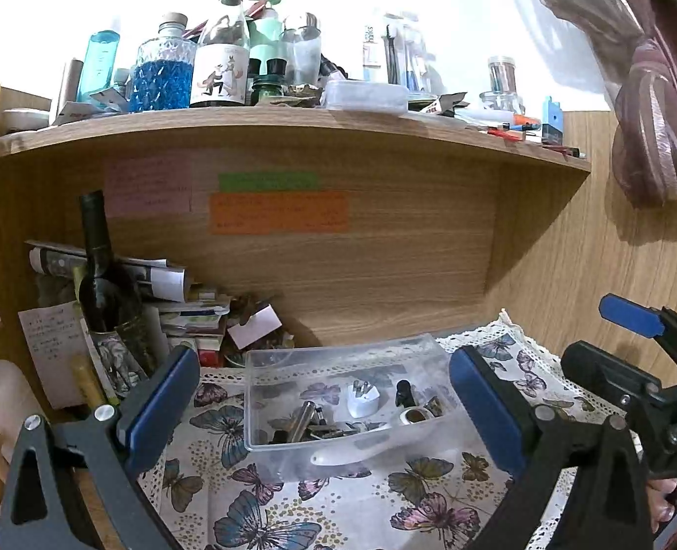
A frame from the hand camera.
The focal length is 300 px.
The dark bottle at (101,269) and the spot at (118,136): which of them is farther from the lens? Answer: dark bottle at (101,269)
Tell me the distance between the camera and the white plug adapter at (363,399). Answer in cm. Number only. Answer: 35.3
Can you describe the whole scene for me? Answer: A wooden shelf unit holds many bottles and small containers on top, with handwritten notes stuck to the panel below. Underneath, a clear plastic container of small items sits on a patterned cloth, beside a dark bottle and a pile of papers. Black gripper jaws with blue pads reach in from the left and right.
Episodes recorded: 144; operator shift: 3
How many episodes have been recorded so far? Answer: 144 episodes have been recorded so far.
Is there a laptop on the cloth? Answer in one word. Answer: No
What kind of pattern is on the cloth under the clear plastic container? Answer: Butterflies
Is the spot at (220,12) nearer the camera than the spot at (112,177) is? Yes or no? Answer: yes
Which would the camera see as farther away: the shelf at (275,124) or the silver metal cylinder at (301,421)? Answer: silver metal cylinder
